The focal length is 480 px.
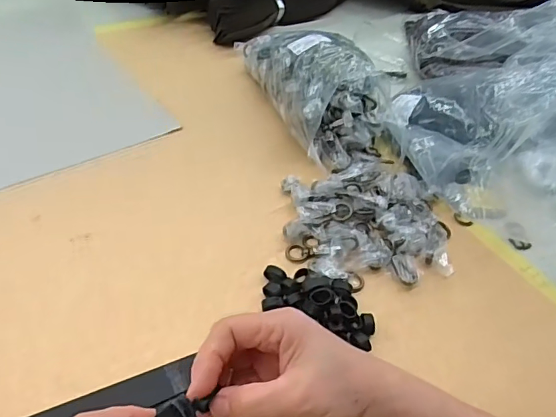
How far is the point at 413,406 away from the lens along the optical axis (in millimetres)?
318

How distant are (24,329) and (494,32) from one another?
742 mm

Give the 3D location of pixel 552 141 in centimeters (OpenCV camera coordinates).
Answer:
(34.5, -8.4, 59.9)

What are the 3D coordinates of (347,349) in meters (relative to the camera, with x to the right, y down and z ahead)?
(0.046, 0.093, 0.314)

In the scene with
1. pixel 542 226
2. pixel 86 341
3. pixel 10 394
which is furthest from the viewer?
pixel 542 226

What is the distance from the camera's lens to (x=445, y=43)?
29.95 inches

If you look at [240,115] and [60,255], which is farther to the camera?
[240,115]

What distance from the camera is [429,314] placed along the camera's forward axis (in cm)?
47.0

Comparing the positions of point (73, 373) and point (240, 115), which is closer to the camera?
point (73, 373)

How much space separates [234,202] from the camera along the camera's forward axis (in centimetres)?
54.5

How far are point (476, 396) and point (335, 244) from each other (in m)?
0.189

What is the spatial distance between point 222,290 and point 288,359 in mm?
156

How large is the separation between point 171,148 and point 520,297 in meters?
0.432

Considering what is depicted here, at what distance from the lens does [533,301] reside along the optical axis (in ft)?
1.621

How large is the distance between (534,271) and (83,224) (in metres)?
0.480

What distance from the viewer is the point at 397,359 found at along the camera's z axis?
0.429 meters

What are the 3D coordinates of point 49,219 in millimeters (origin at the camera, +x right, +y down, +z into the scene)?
(-234, 11, 489)

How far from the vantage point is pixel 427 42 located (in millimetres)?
769

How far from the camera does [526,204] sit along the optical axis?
0.564 m

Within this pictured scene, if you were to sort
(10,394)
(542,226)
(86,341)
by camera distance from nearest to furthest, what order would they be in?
(10,394) → (86,341) → (542,226)

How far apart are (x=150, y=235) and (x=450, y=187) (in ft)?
1.162

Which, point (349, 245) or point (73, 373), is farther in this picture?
point (349, 245)

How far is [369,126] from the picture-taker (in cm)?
61.5
